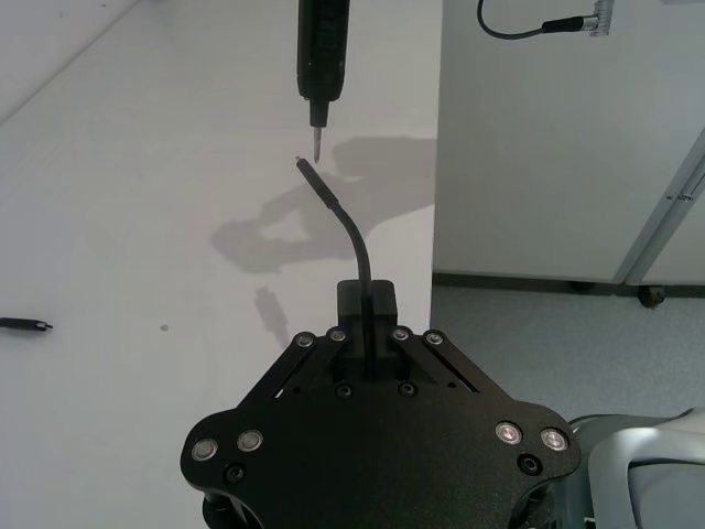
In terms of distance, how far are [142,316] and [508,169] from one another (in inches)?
32.89

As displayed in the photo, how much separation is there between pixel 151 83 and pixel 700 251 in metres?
1.229

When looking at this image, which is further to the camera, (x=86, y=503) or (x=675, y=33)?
(x=675, y=33)

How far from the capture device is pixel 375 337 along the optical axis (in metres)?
0.154

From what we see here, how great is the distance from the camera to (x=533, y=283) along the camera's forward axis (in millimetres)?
1261

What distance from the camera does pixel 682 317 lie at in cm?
115.9

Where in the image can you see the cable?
(347, 226)

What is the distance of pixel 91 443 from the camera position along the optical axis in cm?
25.8

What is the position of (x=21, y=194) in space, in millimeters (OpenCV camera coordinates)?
(-311, -68, 405)

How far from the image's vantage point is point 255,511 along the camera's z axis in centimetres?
9.0

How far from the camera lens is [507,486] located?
93mm

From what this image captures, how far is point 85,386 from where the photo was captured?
0.282m

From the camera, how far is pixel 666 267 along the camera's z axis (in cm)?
109.9

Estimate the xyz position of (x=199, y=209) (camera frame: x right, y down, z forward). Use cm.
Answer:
(-13.3, -4.9, 38.0)

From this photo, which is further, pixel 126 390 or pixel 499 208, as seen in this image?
pixel 499 208

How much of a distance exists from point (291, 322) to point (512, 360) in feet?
3.131

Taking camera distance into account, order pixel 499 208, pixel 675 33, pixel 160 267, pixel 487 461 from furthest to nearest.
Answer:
pixel 499 208, pixel 675 33, pixel 160 267, pixel 487 461

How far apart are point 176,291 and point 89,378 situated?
0.081 m
